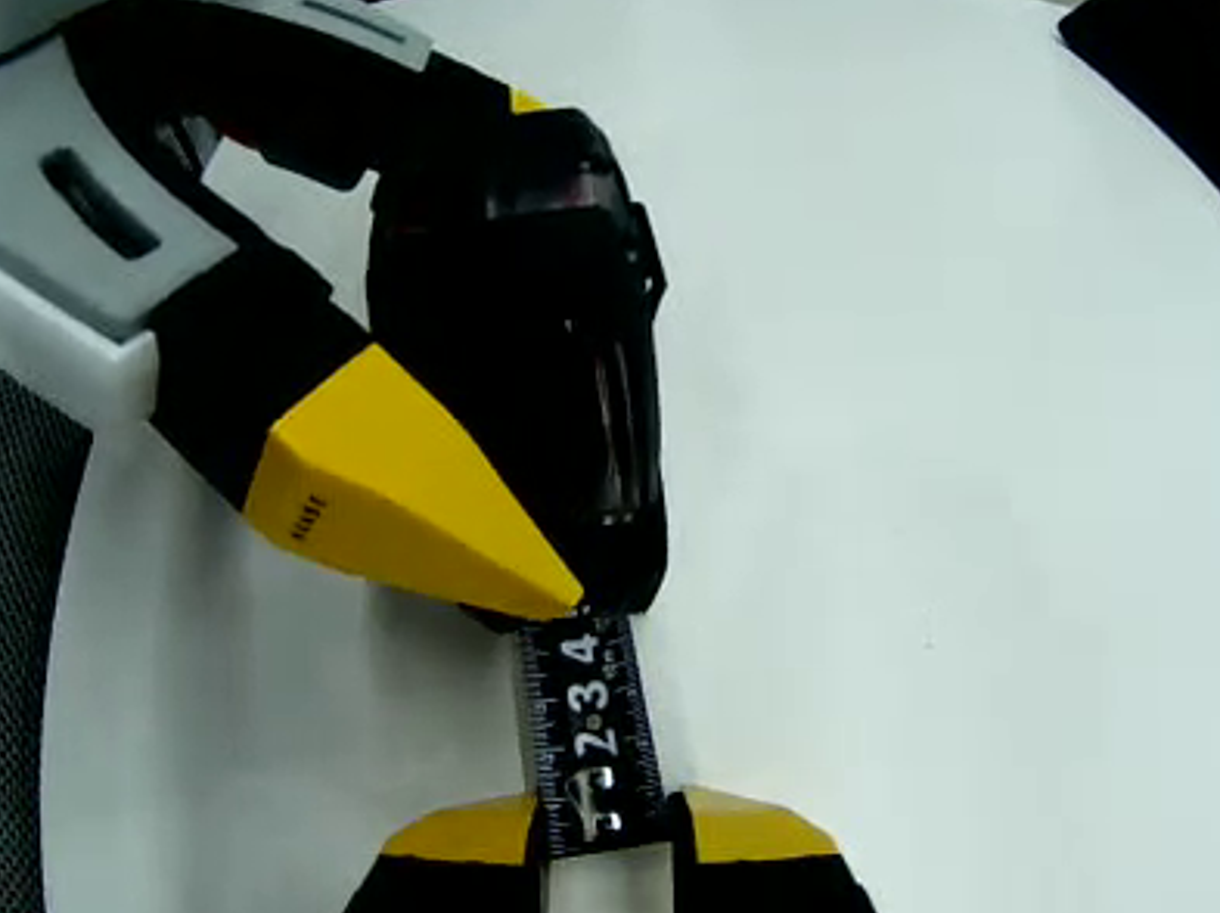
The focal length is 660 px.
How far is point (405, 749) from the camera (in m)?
0.133
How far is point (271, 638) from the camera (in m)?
0.147
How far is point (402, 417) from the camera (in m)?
0.084
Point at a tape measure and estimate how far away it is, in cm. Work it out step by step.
Position in the image: (597, 777)
Endpoints: (528, 746), (647, 724)
Size in pixels = sqrt((647 - 528)^2 + (746 - 724)^2) = 121 px
True size: about 2.3 cm
Distance from the camera = focal length * true size / size in pixels = 660 * 2.3 / 121 = 12.5 cm
